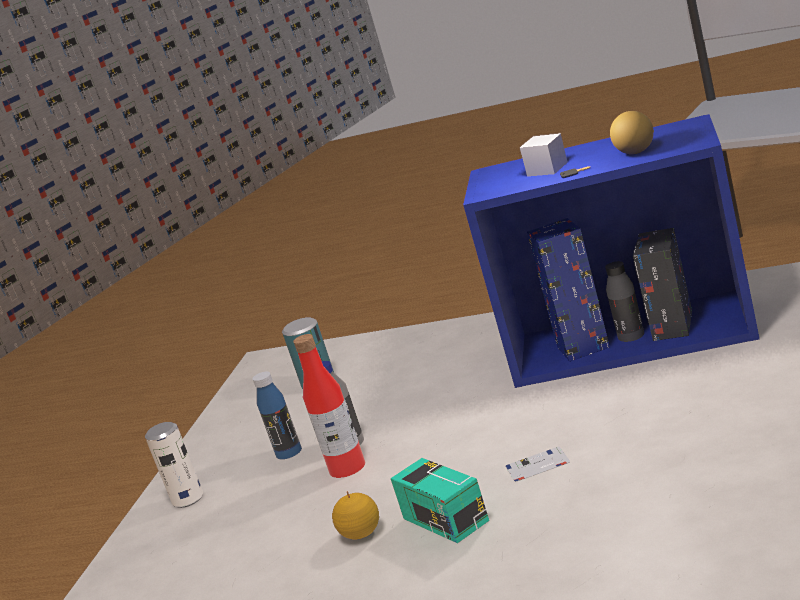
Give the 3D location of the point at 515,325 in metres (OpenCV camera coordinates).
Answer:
(0.196, 0.043, 2.159)

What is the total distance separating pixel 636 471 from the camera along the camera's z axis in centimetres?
176.1

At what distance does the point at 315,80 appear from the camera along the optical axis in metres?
6.721

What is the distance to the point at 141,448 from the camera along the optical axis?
3858 mm

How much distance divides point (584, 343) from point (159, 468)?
0.717 metres

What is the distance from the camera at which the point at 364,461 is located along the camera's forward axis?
200.5 centimetres

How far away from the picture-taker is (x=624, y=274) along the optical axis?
2.074 metres

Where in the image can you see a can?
(174, 464)

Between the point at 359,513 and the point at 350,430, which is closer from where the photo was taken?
the point at 359,513

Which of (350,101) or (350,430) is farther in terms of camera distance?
(350,101)

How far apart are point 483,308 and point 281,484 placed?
7.038ft

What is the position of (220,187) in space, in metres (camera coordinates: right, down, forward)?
(-0.861, -0.540, 6.095)

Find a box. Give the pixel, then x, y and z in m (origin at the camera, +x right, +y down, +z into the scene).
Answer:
[440, 499], at (0.054, 0.267, 1.703)

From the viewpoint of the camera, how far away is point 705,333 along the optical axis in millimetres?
2052

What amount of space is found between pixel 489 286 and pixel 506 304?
0.088 m

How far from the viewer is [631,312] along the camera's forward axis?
208.4 centimetres

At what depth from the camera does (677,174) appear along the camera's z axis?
209.8cm

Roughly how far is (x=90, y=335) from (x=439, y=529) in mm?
3472

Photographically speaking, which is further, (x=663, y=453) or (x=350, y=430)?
(x=350, y=430)
